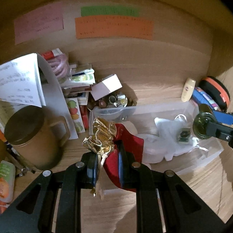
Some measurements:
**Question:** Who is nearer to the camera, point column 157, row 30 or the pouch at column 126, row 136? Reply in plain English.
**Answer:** The pouch at column 126, row 136 is nearer.

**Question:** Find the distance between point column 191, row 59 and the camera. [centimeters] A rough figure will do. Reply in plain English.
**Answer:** Close to 30 centimeters.

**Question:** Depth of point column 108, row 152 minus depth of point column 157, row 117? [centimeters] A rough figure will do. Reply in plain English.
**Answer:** Estimated -16 centimeters.

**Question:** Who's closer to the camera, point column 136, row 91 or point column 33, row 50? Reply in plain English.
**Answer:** Looks like point column 33, row 50.

